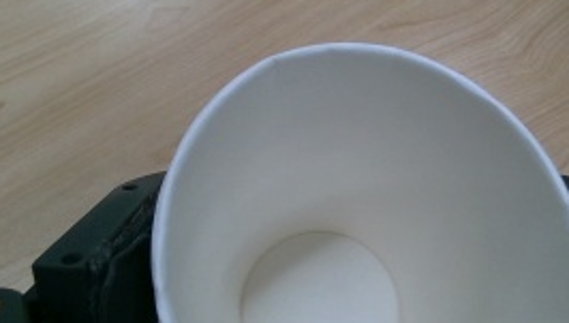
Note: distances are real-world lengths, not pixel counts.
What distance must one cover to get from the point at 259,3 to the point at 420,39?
2.94 inches

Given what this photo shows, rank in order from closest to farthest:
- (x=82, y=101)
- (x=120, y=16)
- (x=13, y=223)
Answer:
(x=13, y=223) → (x=82, y=101) → (x=120, y=16)

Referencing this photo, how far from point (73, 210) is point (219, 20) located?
0.101 metres

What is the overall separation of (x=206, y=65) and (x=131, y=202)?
122 mm

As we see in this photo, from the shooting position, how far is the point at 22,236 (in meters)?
0.160

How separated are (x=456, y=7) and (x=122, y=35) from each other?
154 millimetres

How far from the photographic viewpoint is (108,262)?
0.069 metres

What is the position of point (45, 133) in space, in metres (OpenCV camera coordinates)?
(-0.088, -0.010, 0.178)

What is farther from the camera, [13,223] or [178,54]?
[178,54]

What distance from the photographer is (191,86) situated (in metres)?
0.192

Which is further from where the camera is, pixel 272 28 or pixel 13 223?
pixel 272 28

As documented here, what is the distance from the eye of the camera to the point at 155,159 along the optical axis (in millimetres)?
176

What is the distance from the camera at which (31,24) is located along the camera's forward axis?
20.0 centimetres

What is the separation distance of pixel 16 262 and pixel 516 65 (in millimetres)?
218

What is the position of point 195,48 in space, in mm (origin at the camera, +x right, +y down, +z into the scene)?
(-37, -47, 201)

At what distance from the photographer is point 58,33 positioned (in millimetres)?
199

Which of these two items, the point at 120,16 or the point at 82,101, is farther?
the point at 120,16

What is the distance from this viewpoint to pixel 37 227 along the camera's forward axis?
6.35 inches

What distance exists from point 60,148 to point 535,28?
0.218m

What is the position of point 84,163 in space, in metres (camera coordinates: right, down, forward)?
(-0.073, 0.001, 0.173)

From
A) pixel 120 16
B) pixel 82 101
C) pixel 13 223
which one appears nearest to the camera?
pixel 13 223

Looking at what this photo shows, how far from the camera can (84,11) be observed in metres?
0.205

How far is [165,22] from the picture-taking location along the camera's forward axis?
0.206 m
